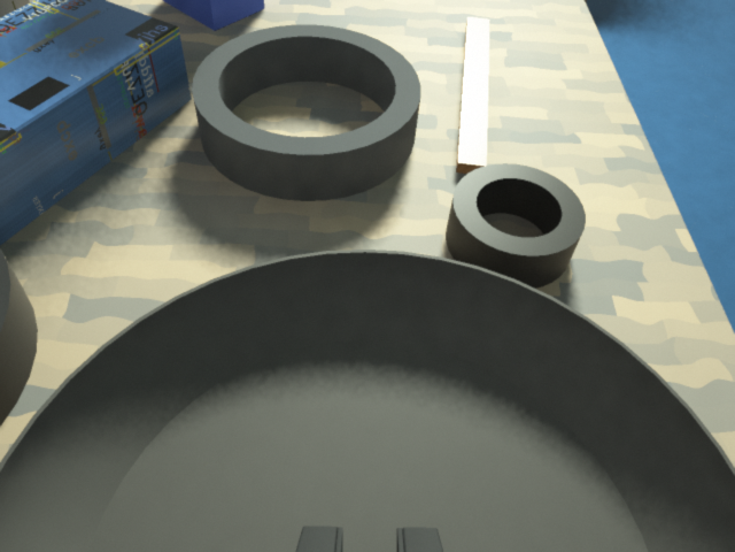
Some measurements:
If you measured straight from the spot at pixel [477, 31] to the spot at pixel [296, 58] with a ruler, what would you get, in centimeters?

about 10.6 centimeters

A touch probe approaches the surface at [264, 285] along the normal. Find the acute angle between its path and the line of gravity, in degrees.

about 61°

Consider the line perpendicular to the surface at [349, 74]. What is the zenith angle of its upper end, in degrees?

about 90°

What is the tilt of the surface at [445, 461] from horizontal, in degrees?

about 0°

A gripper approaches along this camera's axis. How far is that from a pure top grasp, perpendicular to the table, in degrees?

about 40°

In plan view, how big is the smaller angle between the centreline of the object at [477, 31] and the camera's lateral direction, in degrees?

about 82°

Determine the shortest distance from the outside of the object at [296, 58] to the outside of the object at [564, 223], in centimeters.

about 3.3 centimeters

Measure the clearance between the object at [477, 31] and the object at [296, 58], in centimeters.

about 2.0 centimeters

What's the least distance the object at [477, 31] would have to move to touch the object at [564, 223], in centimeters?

about 1.4 centimeters

